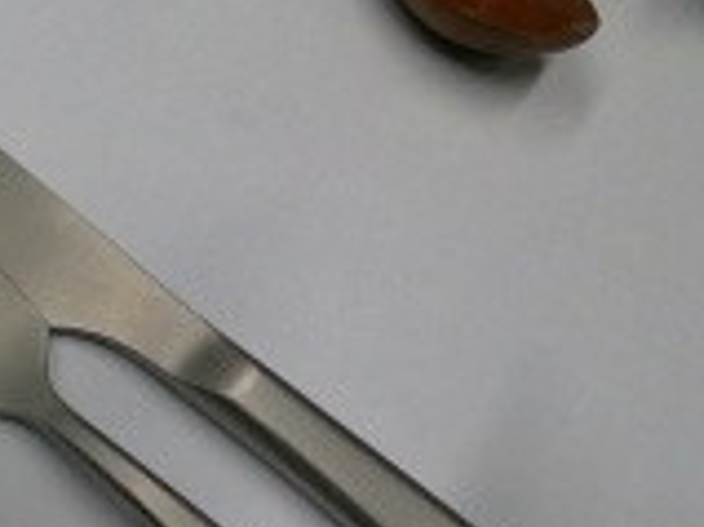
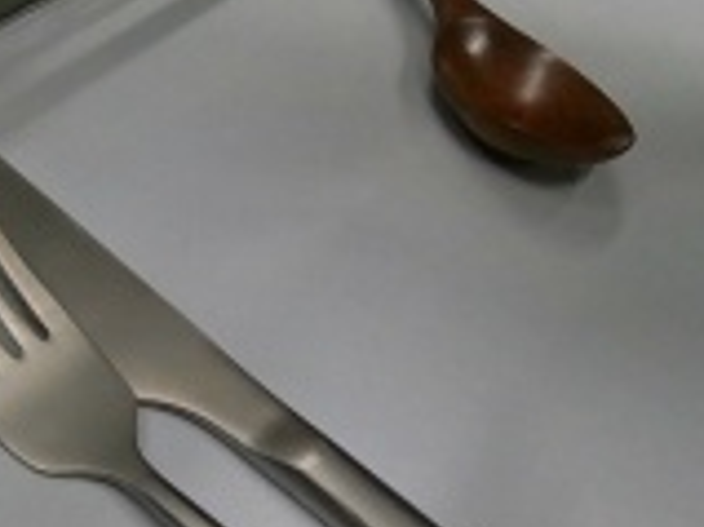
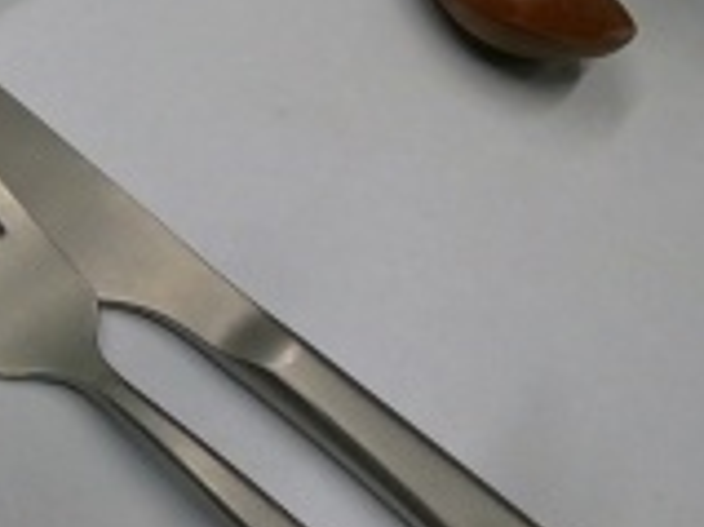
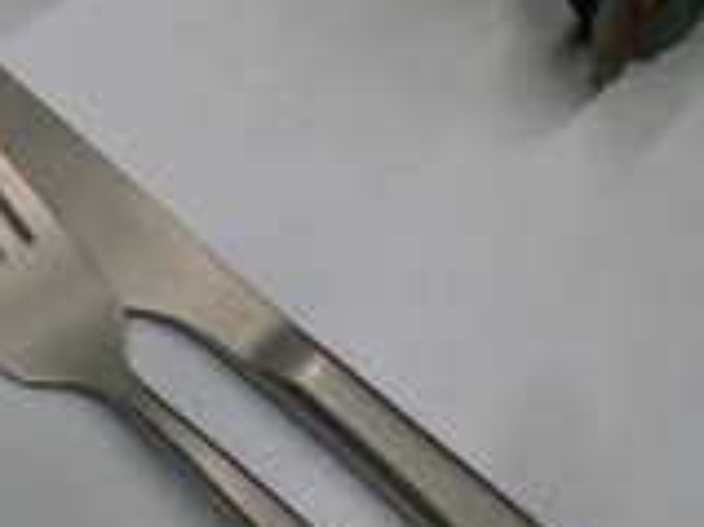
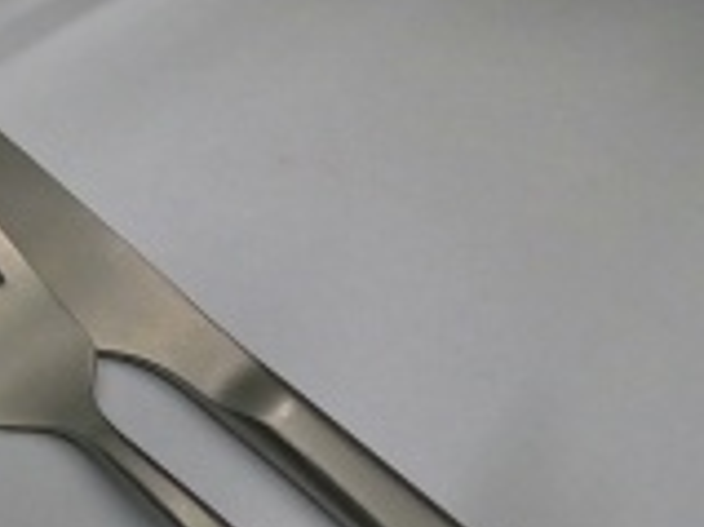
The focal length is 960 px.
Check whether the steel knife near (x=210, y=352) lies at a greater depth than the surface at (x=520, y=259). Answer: No.
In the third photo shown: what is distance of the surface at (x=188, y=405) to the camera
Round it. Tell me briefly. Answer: 0.15 m, roughly.
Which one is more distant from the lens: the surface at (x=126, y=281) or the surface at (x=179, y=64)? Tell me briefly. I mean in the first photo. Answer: The surface at (x=179, y=64), by depth.
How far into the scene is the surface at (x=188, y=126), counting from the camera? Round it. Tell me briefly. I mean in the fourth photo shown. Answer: The surface at (x=188, y=126) sits about 0.19 m away.
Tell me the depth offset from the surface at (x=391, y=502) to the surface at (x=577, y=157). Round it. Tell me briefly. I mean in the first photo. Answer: 0.07 m.
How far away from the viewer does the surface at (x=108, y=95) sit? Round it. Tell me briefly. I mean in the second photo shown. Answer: Estimated at 0.23 m.
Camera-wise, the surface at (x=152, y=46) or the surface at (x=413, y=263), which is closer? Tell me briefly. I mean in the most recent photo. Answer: The surface at (x=413, y=263) sits closer.
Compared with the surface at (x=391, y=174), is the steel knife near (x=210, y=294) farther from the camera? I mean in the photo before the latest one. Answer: No.
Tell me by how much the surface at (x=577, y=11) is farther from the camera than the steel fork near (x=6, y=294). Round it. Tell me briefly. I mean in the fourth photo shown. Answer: It's 0.09 m farther away.
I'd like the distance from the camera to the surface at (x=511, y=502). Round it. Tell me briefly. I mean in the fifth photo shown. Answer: That's 0.16 m.
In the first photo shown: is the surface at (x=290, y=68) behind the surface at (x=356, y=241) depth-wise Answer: Yes.
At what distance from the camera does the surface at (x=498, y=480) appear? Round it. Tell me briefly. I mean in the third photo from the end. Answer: Around 0.15 m.
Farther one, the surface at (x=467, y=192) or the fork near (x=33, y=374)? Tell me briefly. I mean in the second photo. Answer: Probably the surface at (x=467, y=192).
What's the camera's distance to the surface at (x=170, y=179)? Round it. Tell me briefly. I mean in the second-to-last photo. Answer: Roughly 0.18 m.
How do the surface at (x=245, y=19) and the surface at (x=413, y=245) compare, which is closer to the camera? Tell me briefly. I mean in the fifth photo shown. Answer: Closer: the surface at (x=413, y=245)
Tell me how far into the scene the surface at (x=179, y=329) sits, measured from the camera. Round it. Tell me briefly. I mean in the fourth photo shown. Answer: 0.16 m, roughly.
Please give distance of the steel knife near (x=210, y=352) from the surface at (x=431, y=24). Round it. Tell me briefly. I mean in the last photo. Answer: roughly 0.13 m
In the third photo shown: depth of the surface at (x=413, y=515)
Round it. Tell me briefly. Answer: That's 0.14 m.
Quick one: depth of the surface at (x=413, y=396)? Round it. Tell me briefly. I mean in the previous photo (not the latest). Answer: The surface at (x=413, y=396) sits about 0.16 m away.
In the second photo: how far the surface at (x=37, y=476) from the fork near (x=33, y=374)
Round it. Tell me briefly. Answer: It comes to 0.02 m.
